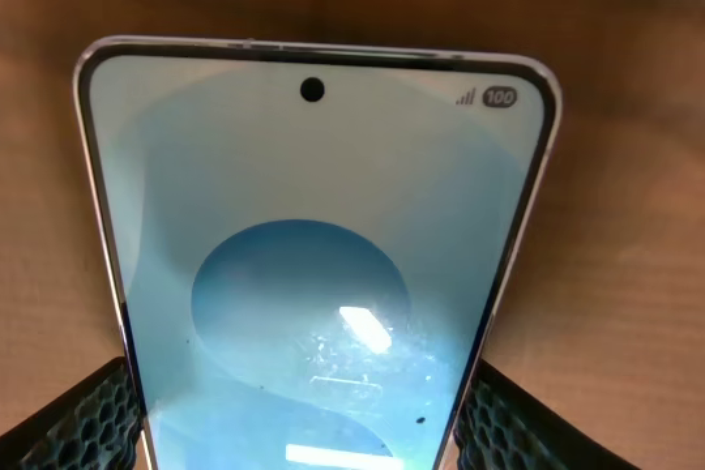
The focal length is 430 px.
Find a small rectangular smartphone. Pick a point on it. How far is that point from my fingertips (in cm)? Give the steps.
Where the fingertips would meet: pixel (287, 385), depth ≈ 9.5 cm
Small rectangular smartphone: pixel (316, 170), depth ≈ 6.7 cm
Ahead = object depth − fingertip depth = 6.7 − 9.5 = -2.8 cm
Right of the fingertips ≈ 0.5 cm
Down from the fingertips ≈ -4.4 cm
Total distance = √(ahead² + right² + down²) = √((-2.8)² + 0.5² + (-4.4)²) = 5.2 cm
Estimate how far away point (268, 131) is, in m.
0.07
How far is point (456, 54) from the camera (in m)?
0.06
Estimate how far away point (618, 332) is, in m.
0.09
